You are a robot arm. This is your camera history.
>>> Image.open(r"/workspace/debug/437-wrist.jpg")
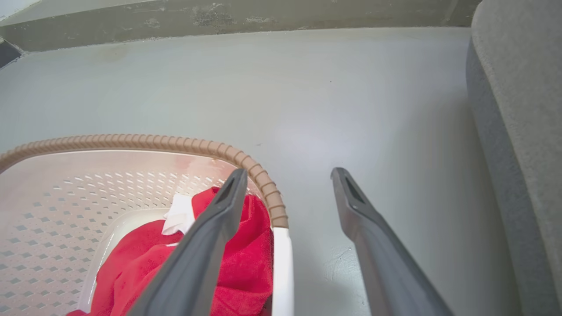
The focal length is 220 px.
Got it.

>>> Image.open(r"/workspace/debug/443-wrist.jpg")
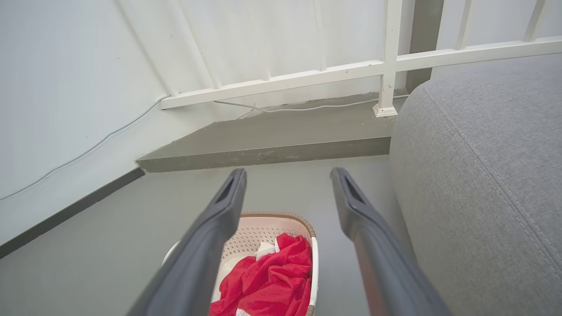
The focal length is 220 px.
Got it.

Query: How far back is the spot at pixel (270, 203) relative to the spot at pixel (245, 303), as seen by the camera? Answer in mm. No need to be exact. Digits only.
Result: 271
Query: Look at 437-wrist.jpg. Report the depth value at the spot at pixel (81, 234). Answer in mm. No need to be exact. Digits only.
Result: 241
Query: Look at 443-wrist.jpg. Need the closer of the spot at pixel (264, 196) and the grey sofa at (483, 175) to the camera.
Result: grey sofa at (483, 175)
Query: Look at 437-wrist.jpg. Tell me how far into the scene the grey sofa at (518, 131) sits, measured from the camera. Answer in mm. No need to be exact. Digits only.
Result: 148
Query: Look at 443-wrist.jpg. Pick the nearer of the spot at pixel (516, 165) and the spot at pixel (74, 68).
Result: spot at pixel (516, 165)
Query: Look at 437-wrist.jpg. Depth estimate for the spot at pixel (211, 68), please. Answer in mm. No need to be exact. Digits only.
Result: 385
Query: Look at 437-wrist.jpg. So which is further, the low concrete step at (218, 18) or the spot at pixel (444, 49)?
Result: low concrete step at (218, 18)
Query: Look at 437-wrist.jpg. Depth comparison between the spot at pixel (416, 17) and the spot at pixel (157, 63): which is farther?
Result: spot at pixel (157, 63)
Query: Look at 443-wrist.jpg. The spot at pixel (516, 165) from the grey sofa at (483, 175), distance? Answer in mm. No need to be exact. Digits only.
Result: 29
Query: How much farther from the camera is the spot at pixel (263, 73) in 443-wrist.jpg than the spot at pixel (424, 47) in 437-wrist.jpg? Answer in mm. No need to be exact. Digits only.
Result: 411
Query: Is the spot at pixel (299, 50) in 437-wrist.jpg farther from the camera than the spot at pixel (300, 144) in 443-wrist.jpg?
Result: Nope.
